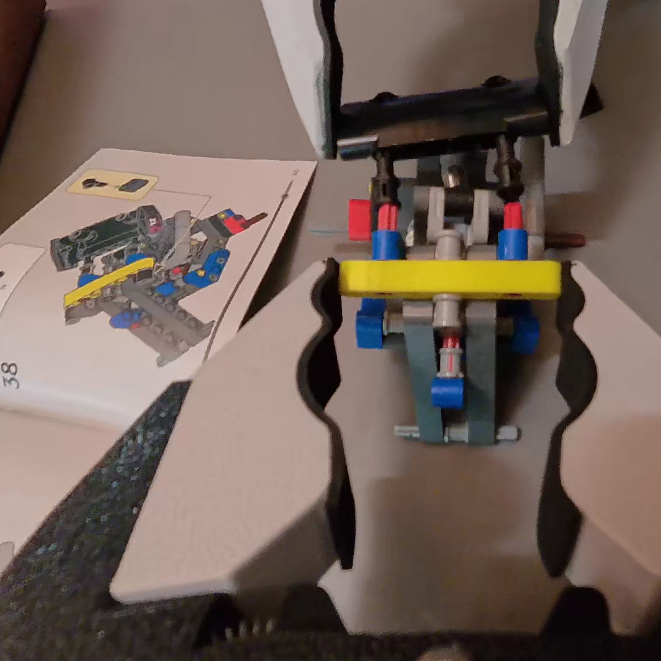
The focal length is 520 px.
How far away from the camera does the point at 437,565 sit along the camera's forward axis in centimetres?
15.2

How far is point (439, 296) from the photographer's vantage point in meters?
0.12

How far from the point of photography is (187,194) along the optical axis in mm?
240

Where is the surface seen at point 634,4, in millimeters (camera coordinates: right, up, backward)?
(151, 161, -225)

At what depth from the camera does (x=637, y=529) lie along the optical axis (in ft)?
0.20

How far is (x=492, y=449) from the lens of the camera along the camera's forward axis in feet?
0.53

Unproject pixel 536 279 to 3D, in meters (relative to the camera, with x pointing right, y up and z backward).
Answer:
(0.050, 0.012, -0.115)

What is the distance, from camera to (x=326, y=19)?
12.9cm

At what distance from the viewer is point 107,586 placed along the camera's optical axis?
0.07 metres

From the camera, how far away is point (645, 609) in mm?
57

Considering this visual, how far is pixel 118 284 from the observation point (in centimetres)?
20.9
